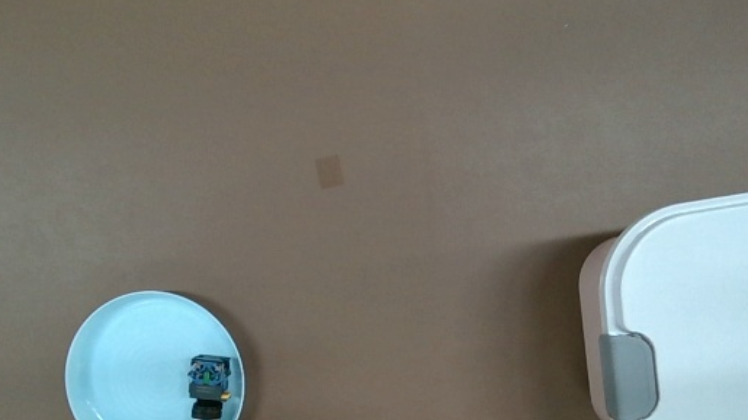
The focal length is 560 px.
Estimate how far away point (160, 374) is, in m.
0.583
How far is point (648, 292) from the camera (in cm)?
39.8
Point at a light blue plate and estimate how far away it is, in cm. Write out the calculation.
Location: (131, 350)
Opposite edges: (66, 380), (243, 380)
Size in the image = 243 - 66 = 177 px
Real size ≈ 18.4 cm
Distance = focal length · real size / size in the image = 560 · 18.4 / 177 = 58.2 cm
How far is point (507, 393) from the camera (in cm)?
56.5
